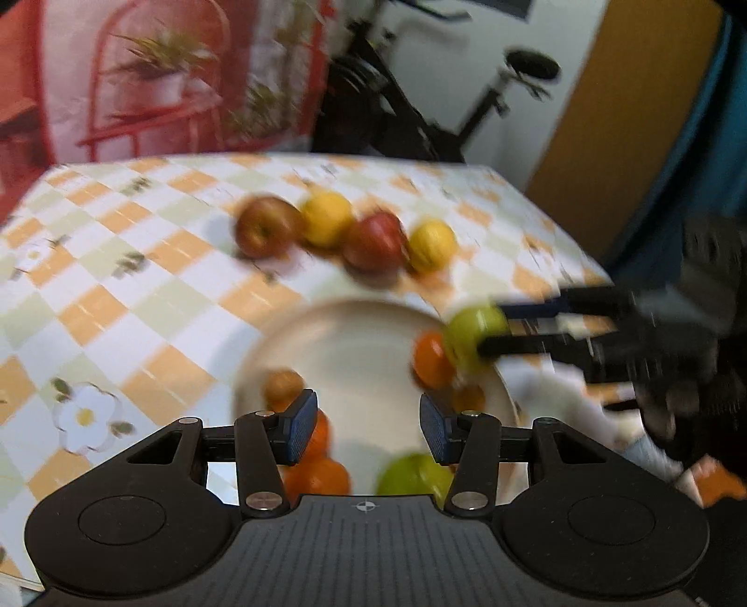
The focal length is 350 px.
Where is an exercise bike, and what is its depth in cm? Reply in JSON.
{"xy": [354, 123], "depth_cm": 129.2}
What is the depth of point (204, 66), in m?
0.69
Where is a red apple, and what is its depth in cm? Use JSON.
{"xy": [268, 226], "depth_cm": 29.3}
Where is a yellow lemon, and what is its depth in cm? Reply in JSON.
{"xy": [327, 211], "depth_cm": 32.6}
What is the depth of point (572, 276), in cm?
44.6
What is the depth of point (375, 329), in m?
0.28
